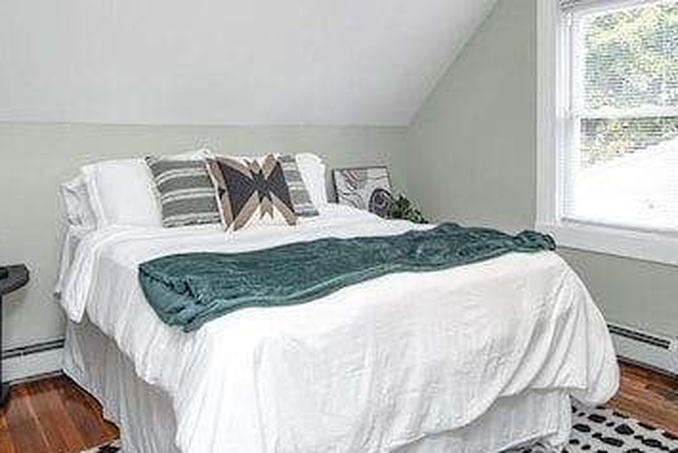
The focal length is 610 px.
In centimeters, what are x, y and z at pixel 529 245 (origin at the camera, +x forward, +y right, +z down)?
(234, 72, 7)

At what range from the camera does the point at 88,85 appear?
2.97 m

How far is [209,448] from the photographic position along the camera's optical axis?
1.39 meters

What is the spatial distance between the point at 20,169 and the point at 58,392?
1.10 m

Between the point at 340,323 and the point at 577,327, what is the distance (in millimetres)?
1079

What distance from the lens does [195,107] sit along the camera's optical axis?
11.2 ft

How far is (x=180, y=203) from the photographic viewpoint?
2.77 meters

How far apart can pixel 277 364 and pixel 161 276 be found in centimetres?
56

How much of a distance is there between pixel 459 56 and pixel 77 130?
249 cm

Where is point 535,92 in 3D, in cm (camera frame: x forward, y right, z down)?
(367, 116, -80)

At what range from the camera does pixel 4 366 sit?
2911 millimetres

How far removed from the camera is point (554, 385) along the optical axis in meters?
2.24

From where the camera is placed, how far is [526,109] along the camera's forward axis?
12.3ft

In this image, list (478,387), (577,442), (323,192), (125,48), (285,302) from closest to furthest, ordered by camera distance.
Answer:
(285,302), (478,387), (577,442), (125,48), (323,192)

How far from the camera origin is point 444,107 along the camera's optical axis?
430 cm

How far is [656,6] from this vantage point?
10.3ft

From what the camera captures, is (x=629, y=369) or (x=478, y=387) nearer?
(x=478, y=387)

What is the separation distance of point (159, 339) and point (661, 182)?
2674 millimetres

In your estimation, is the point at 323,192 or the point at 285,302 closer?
the point at 285,302

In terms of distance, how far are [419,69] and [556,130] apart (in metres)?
1.03

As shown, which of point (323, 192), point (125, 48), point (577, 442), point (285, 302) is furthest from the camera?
point (323, 192)

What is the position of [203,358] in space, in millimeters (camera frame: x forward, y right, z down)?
(1485, -334, 323)

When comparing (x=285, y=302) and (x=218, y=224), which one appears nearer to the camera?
(x=285, y=302)
